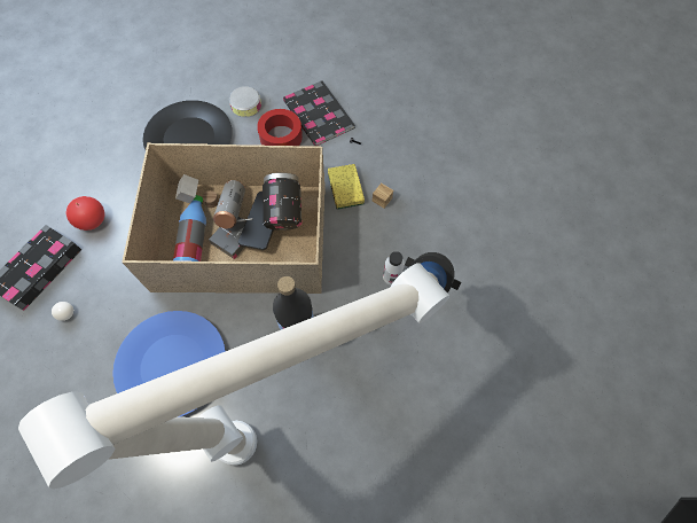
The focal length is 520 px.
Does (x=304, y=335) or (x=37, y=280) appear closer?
(x=304, y=335)

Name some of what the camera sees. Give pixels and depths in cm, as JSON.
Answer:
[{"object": "bottle", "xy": [393, 267], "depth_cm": 117.0}, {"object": "plate", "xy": [188, 125], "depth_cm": 143.5}, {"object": "can", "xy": [229, 204], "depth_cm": 123.3}]

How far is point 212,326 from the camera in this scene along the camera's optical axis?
1.184m

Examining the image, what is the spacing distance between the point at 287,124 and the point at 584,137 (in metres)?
0.834

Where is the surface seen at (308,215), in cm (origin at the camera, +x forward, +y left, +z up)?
(132.4, 10.0, 11.9)

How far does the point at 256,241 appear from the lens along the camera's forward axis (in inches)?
49.04

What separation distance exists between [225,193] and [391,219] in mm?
415

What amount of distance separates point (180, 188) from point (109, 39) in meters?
0.663

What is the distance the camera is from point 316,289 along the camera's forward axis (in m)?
1.217

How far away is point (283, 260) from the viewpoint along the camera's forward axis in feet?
4.171

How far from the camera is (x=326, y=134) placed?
1416 millimetres

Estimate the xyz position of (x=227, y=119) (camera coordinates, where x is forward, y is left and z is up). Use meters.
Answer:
(1.430, 0.330, 0.388)

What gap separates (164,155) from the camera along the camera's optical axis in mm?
1243

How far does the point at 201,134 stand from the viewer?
1423 millimetres

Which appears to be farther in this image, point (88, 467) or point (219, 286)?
point (219, 286)

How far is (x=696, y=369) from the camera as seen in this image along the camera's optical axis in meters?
1.168

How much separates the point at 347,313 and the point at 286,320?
0.320m

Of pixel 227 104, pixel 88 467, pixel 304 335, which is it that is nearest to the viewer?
pixel 88 467
